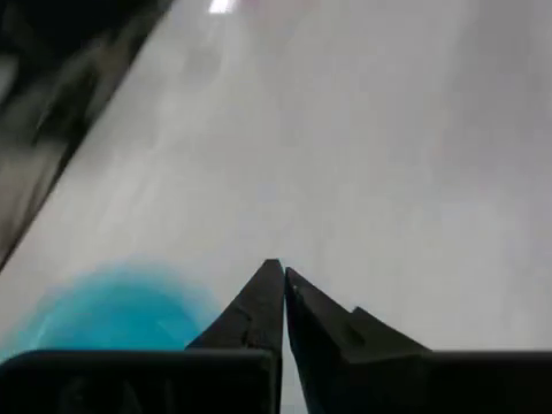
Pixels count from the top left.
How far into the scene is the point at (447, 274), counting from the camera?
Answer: 0.183 m.
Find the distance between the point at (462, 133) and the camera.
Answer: 0.221 m.
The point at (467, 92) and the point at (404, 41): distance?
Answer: 0.068 m.
